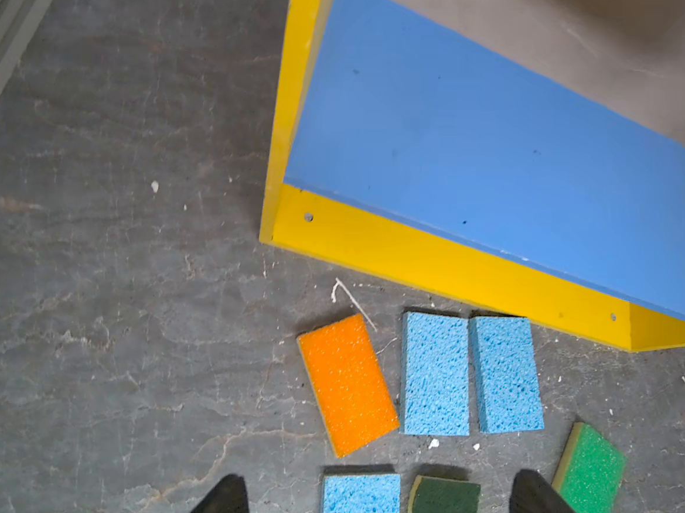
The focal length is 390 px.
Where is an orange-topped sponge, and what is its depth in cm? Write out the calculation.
Location: (344, 372)
Edges: (316, 397), (382, 374)
Span in the image = sqrt((382 - 316)^2 + (397 - 374)^2) = 70 px
True span ≈ 6.8 cm
Depth = focal length * true span / span in the image = 390 * 6.8 / 70 = 37.9 cm
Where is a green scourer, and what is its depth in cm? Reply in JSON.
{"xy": [590, 467], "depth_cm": 45.3}
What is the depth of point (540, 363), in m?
0.49
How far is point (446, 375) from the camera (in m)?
0.43
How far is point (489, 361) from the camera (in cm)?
45.0
